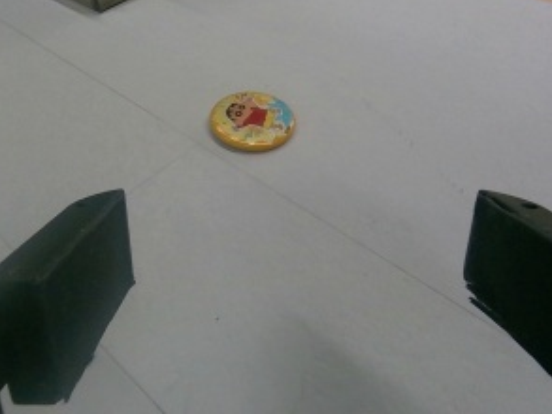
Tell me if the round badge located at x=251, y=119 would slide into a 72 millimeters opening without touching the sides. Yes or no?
yes
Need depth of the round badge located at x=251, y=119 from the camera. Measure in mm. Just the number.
211
